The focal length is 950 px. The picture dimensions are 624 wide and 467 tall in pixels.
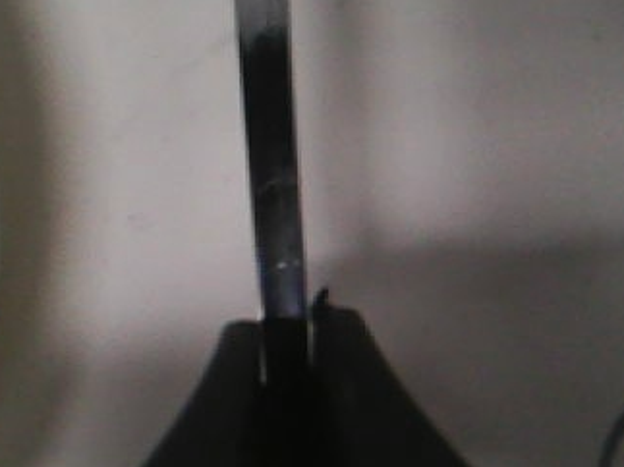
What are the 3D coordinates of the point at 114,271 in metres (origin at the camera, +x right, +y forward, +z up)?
(-0.031, 0.151, -0.006)

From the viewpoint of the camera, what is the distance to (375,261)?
0.473 feet

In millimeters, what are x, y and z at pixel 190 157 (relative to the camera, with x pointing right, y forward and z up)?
(-19, 149, 12)

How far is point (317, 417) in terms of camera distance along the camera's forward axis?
0.107m

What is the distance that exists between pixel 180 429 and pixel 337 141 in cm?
6.6

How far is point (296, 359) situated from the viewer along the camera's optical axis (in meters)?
0.128

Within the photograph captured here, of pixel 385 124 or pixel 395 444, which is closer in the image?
pixel 395 444

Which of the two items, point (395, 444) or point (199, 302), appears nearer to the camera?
point (395, 444)

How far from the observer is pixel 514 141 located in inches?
5.54

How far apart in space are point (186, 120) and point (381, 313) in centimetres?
4.3

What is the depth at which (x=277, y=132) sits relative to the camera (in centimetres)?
14.2

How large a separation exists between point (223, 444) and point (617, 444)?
0.073 meters

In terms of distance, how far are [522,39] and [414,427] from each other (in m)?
0.073

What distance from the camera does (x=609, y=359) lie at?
0.454 ft

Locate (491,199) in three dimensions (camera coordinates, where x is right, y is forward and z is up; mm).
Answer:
(26, 141, 5)

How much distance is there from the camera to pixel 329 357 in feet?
0.336

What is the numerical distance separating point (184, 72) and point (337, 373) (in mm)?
68

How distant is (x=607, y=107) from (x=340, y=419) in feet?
0.235

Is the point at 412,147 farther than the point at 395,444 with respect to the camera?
Yes

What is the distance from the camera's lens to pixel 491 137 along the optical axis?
0.141 metres

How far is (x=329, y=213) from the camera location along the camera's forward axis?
5.72 inches
